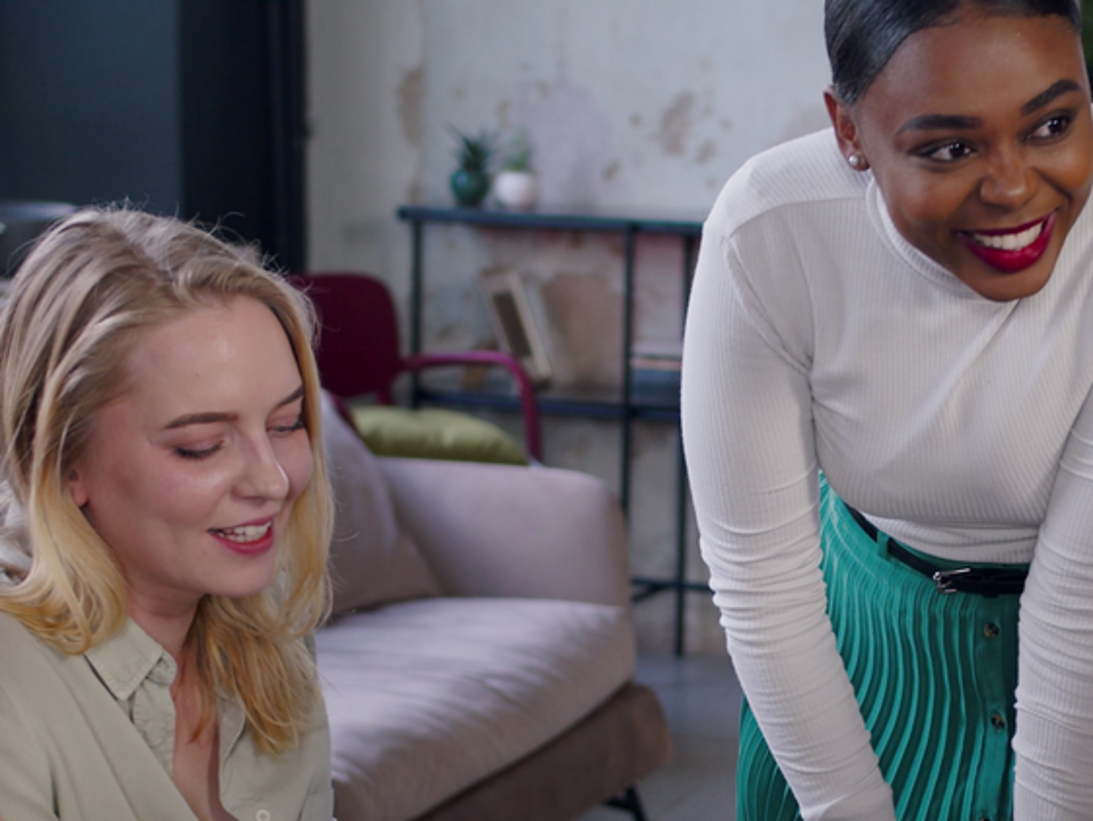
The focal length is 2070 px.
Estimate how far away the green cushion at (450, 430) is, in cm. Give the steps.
Endpoints: (357, 431), (521, 442)
Actual span ≈ 32.2 cm
Span in pixels = √((521 − 357)² + (442 − 431)²) = 164 px
Depth = focal length × actual span ÷ span in pixels = 2070 × 32.2 ÷ 164 = 406.4 cm
